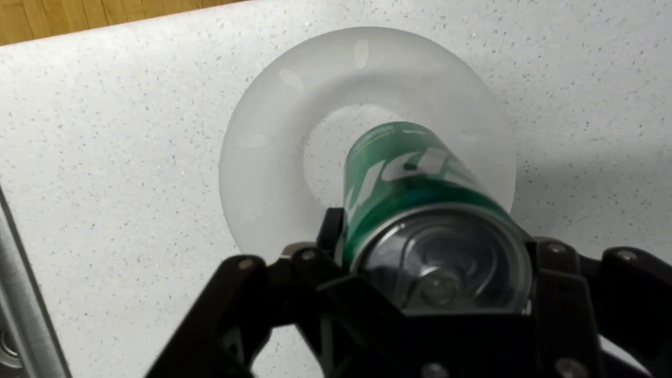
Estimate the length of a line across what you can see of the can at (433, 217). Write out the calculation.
Real size ≈ 5.3 cm
Opposite edges: (347, 217), (510, 217)
Size in the image = 510 - 347 = 163 px
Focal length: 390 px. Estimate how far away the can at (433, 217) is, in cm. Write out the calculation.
Distance = focal length * real size / size in the image = 390 * 5.3 / 163 = 12.7 cm
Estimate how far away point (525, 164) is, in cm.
34.9
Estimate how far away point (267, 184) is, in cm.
30.5
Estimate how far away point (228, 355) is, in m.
0.09
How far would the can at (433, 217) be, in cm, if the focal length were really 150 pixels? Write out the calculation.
Distance = focal length * real size / size in the image = 150 * 5.3 / 163 = 4.9 cm
